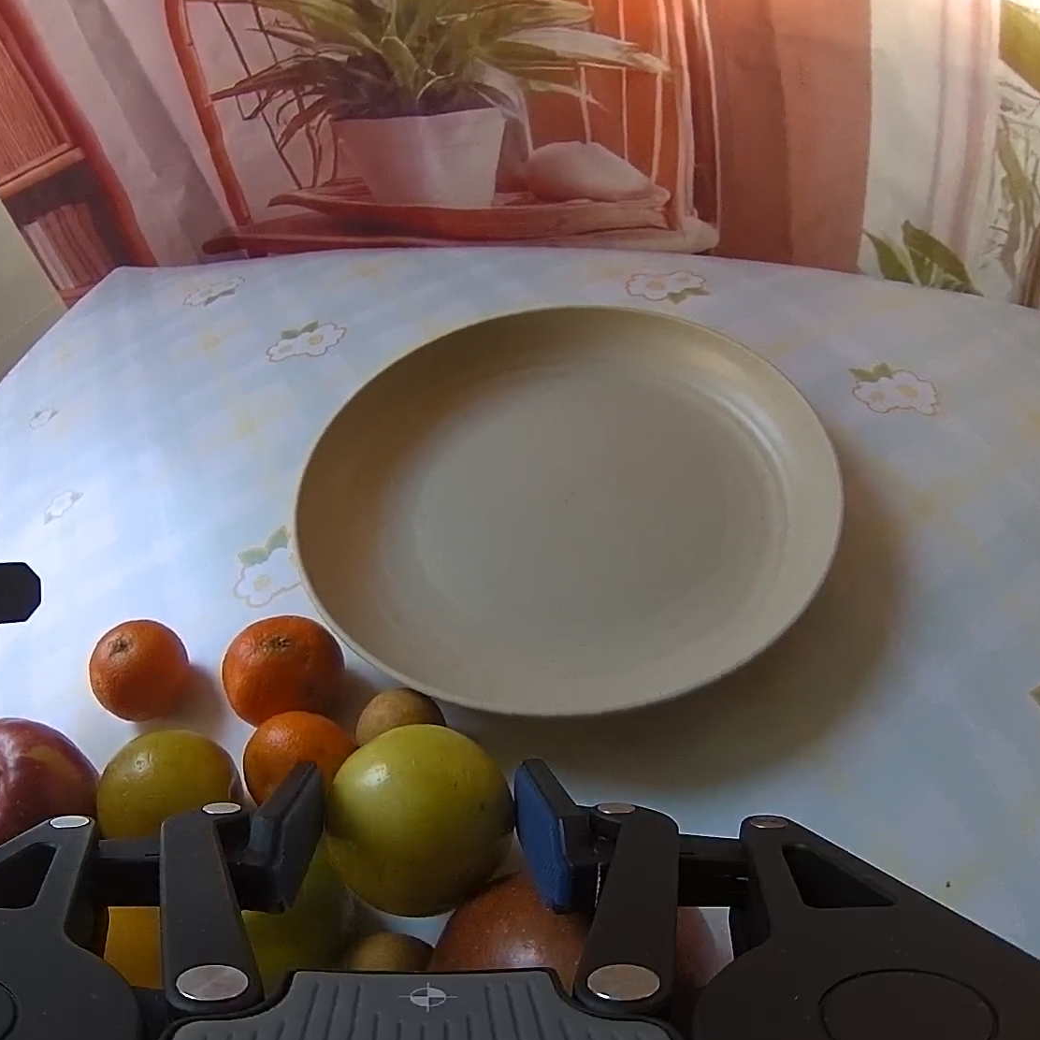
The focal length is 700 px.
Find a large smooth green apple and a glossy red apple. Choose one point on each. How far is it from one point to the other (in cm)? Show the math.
Large smooth green apple: at (420, 817), depth ~ 12.6 cm
Glossy red apple: at (8, 785), depth ~ 18.0 cm
Difference in the image plane ~ 12.5 cm
Depth difference = 18.0 - 12.6 = 5.4 cm
Distance = sqrt(difference in the image plane**2 + depth difference**2) = sqrt(12.5**2 + 5.4**2) = 13.6 cm
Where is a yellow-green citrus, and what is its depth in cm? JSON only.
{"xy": [163, 780], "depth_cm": 18.4}
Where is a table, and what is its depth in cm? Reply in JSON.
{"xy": [967, 541], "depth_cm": 20.3}
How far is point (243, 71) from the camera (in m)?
0.42
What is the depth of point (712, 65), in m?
0.31
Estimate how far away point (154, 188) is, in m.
0.55
